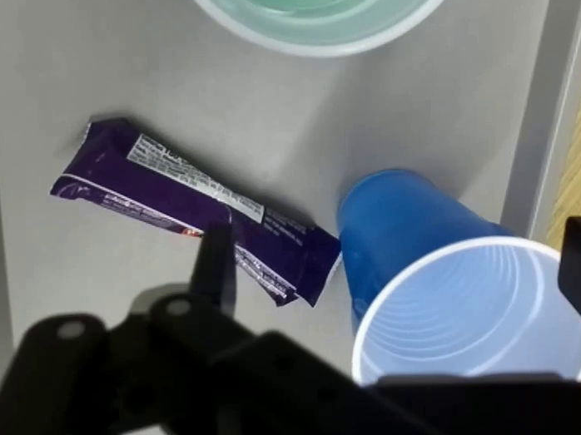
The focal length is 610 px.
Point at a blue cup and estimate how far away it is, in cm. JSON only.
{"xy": [412, 215], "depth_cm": 25.4}
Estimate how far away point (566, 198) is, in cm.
34.0
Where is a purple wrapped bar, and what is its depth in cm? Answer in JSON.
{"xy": [180, 190], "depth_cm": 28.3}
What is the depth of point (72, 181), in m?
0.271
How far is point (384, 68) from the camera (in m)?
0.300
